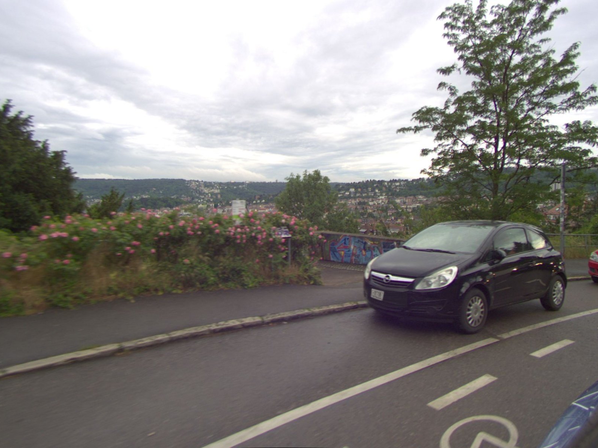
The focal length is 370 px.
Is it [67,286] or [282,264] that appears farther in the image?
[282,264]

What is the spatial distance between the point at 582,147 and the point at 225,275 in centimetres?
1559

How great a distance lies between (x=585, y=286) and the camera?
28.4 ft

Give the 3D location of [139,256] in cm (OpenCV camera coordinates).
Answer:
(-279, 54, 637)

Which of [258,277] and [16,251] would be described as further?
[258,277]

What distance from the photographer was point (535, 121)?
15.0 meters

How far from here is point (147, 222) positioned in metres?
6.43

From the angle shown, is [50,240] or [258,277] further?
[258,277]

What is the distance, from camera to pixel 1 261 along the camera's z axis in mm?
5015

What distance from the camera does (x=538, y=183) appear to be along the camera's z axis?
15.5 metres

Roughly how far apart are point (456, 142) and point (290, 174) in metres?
12.3

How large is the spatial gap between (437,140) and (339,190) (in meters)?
10.2

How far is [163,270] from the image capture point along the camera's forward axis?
638cm

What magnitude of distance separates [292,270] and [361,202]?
33.1ft

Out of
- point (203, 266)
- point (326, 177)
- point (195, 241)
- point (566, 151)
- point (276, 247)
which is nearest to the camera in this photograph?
point (203, 266)

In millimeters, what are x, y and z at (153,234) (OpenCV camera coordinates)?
(-2542, 175, 6362)

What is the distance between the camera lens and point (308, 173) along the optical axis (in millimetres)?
27171

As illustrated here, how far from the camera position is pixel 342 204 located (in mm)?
26747

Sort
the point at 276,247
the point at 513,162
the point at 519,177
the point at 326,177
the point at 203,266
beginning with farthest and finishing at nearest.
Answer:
the point at 326,177, the point at 519,177, the point at 513,162, the point at 276,247, the point at 203,266

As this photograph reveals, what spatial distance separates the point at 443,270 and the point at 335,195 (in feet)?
75.1

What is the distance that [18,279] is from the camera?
17.0 ft

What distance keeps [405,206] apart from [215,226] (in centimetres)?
1260

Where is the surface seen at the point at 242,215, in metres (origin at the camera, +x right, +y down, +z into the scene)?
(-1.14, -0.15, 7.42)
